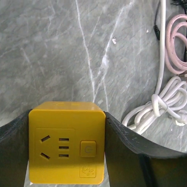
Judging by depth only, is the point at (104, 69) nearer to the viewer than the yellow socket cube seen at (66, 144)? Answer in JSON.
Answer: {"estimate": false}
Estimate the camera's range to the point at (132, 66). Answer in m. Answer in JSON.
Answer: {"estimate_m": 0.268}
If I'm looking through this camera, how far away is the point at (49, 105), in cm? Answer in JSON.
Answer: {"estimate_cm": 14.8}
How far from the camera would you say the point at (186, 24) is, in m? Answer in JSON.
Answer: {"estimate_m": 0.323}
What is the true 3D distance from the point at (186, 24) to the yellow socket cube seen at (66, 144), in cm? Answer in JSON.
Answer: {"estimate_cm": 31.8}
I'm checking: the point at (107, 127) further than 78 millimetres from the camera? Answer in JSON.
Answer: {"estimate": true}
